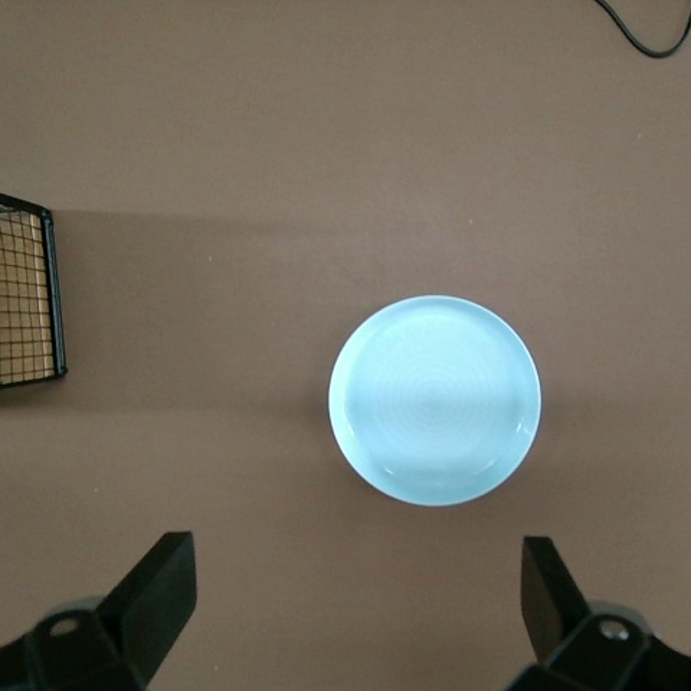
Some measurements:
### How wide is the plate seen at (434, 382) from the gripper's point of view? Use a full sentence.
To fit around the plate seen at (434, 382), the fingers should spread 0.185 meters.

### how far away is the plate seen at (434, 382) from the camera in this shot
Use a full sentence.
Relative to the camera, the plate seen at (434, 382) sits at a depth of 0.501 meters.

